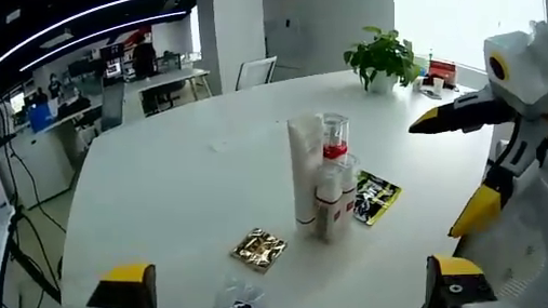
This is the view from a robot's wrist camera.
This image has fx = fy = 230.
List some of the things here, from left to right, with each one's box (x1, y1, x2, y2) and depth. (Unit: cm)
1. computer monitor: [99, 43, 125, 62], 335.3 cm
2. computer monitor: [104, 61, 122, 79], 340.9 cm
3. gold foil packet: [231, 228, 288, 273], 31.0 cm
4. white chair: [236, 56, 277, 91], 143.5 cm
5. white squeeze tube: [288, 115, 324, 236], 25.3 cm
6. small white bottle: [315, 162, 343, 242], 27.0 cm
7. clear bottle: [323, 112, 349, 161], 28.7 cm
8. small white bottle: [337, 153, 359, 235], 27.9 cm
9. green potted plant: [344, 26, 419, 93], 93.8 cm
10. black yellow packet: [353, 171, 402, 226], 39.7 cm
11. red box: [428, 61, 456, 88], 130.9 cm

